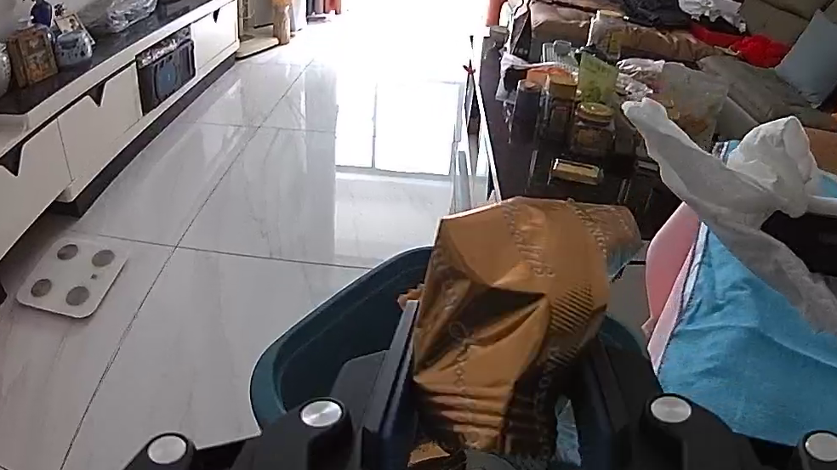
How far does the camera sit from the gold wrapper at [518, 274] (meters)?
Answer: 0.089
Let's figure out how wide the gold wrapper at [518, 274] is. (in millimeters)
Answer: 31
